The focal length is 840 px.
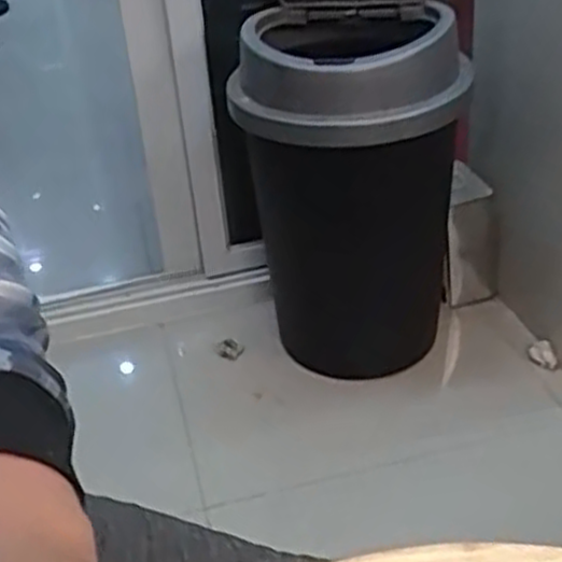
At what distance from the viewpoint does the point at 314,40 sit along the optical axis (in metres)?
1.35

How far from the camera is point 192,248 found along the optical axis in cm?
164.2

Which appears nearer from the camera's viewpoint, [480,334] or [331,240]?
[331,240]

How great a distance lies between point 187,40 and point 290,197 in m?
0.32

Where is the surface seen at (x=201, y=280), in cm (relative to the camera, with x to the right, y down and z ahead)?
(-16.0, -0.1, 168.8)

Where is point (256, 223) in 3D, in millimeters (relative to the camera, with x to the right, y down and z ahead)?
(-44, -104, 1504)

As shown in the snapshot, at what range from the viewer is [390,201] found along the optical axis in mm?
1266

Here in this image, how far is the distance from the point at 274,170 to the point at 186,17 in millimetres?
294

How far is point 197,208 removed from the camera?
1566mm

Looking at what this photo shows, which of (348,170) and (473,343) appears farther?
(473,343)

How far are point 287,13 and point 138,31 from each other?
255 mm

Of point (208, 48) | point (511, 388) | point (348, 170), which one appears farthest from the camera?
point (511, 388)

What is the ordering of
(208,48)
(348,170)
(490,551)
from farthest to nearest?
(208,48)
(348,170)
(490,551)

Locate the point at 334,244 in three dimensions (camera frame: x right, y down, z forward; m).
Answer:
(0.082, -0.056, 1.290)

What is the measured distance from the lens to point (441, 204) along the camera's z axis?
127.9 cm

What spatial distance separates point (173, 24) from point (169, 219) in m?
0.40

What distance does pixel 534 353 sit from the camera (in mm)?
1562

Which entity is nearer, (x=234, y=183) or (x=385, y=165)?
(x=385, y=165)

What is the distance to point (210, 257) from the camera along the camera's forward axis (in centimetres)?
165.1

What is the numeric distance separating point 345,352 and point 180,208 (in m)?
0.42

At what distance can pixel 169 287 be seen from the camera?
170.7cm

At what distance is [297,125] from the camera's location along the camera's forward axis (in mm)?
1211

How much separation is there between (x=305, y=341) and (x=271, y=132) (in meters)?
0.44
